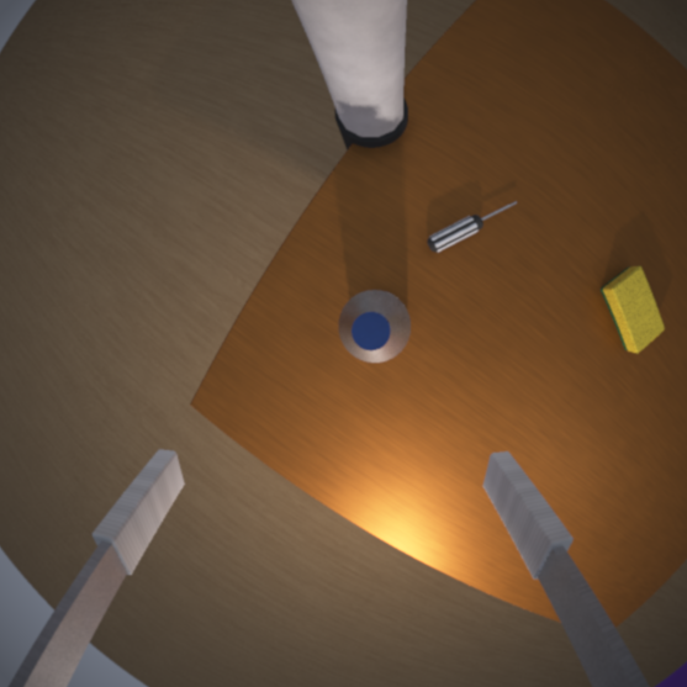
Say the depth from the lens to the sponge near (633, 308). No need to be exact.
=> 32cm
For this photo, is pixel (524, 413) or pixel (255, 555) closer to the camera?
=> Pixel (524, 413)
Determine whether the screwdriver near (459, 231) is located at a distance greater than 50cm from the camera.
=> No
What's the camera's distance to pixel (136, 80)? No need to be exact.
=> 110cm
